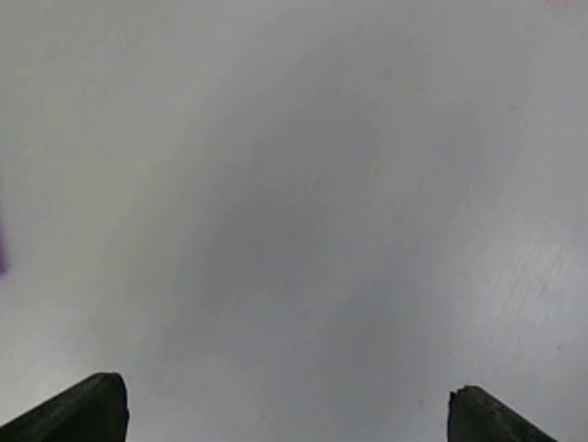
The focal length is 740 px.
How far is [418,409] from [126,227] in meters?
0.151

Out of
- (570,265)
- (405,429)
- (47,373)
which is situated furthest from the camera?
(570,265)

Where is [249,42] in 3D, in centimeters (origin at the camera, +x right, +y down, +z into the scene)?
(-1.9, -7.8, 33.8)

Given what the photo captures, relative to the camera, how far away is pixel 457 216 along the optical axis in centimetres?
34.2

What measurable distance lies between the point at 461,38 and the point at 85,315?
213 mm

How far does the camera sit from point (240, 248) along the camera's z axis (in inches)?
12.69

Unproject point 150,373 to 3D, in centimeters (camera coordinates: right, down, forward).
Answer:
(-6.1, 6.4, 30.7)

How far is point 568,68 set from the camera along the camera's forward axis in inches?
14.32

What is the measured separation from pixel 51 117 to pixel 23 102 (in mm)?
13

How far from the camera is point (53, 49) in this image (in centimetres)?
32.3

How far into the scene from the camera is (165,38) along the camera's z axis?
33.2cm

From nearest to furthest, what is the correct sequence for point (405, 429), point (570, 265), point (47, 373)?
1. point (47, 373)
2. point (405, 429)
3. point (570, 265)

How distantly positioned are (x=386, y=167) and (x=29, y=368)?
17.8cm

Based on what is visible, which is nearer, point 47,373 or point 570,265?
point 47,373

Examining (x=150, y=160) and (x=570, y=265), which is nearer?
(x=150, y=160)

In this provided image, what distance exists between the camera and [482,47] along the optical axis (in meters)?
0.357

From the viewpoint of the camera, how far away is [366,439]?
12.51 inches

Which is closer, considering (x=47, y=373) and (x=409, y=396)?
(x=47, y=373)

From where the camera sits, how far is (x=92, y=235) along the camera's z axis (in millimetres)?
313

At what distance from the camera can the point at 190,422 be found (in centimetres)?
30.6

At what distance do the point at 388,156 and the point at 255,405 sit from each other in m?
0.127

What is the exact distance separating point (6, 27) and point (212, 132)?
0.311 ft

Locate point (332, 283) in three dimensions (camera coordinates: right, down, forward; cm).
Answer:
(1.7, 2.8, 32.7)
